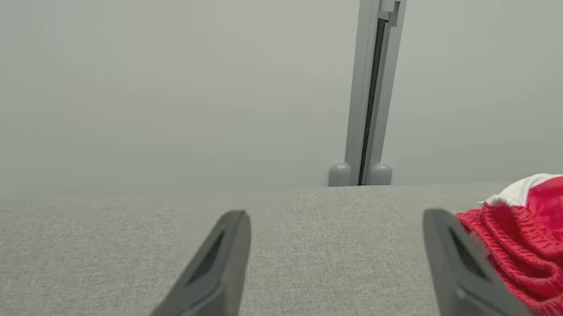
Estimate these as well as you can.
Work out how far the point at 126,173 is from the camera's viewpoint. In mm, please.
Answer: Roughly 708 millimeters.
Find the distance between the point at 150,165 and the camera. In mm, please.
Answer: The depth is 707 millimeters.
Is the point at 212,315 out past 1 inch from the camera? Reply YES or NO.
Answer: YES
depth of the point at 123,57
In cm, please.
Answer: It's roughly 64.2 centimeters from the lens.
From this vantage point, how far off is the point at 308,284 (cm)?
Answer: That's 26.6 centimeters.
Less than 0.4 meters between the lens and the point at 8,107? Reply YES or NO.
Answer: NO
